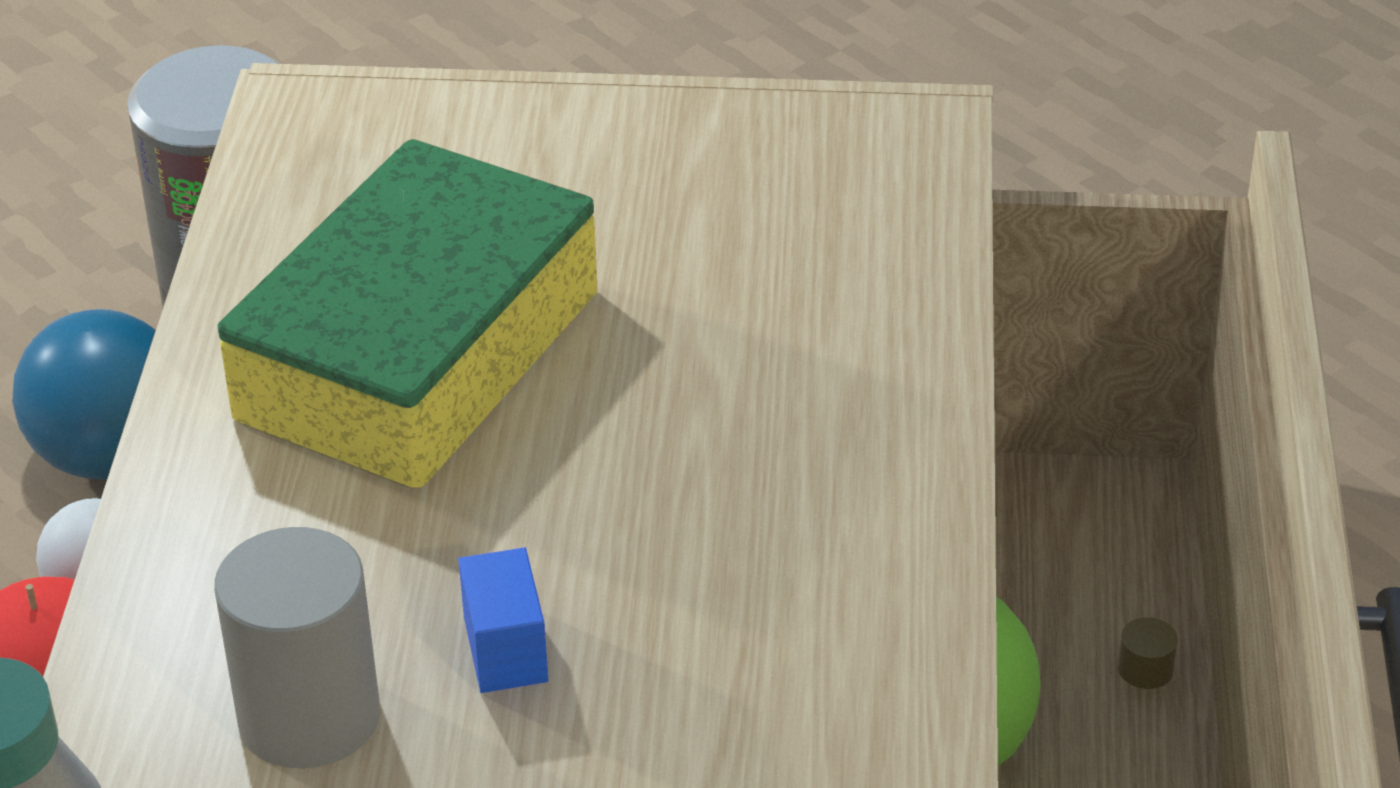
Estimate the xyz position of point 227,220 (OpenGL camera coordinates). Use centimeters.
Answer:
(-16.3, 6.0, -100.3)

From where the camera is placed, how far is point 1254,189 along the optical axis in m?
1.051

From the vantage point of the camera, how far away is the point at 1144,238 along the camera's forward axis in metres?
1.074

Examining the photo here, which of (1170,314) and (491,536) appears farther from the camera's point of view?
(1170,314)

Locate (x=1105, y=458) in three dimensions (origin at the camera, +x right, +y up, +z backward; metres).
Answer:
(0.159, -0.025, -1.145)

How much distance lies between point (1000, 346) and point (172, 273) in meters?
0.335

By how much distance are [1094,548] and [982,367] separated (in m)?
0.189

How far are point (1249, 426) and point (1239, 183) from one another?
0.335m

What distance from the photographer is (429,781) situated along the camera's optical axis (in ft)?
2.661

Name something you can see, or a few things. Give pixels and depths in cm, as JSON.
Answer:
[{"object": "cap", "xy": [1147, 653], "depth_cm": 104.3}, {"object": "ball", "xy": [80, 388], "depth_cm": 111.1}]

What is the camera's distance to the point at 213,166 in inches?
40.42

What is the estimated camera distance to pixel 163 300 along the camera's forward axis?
1.198 meters

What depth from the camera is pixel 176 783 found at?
0.812 metres

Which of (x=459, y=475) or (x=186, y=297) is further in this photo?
(x=186, y=297)

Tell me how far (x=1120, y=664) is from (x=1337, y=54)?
430 mm

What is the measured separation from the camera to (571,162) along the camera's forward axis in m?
1.026

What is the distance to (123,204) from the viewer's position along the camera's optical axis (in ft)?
4.236

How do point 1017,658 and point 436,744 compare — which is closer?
point 436,744
